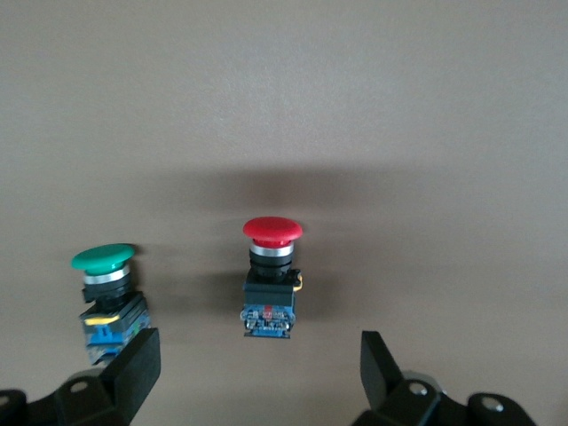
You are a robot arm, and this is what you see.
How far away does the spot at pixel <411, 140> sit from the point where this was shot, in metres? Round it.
That's 0.23 metres.
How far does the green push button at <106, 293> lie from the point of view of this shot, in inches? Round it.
Looks like 9 inches.
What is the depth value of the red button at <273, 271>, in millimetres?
225 millimetres or so.
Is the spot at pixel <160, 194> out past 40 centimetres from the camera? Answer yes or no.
no
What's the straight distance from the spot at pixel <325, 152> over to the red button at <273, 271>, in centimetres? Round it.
Approximately 9 centimetres.
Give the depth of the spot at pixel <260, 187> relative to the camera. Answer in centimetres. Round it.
I'd estimate 24 centimetres.
